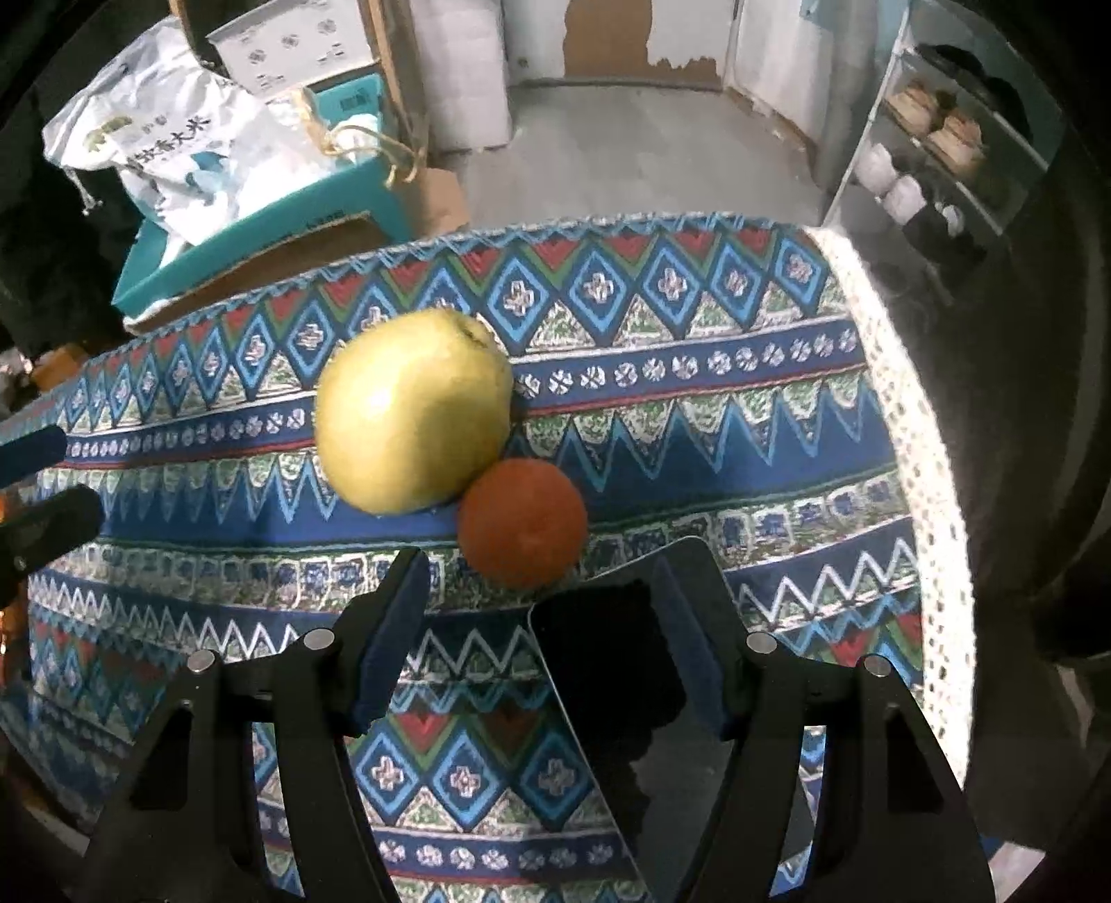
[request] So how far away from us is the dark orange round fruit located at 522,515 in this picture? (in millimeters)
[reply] 133mm
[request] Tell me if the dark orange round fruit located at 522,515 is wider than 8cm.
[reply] no
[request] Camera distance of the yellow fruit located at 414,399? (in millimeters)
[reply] 127mm
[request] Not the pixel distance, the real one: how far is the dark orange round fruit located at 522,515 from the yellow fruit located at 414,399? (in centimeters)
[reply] 4.9cm
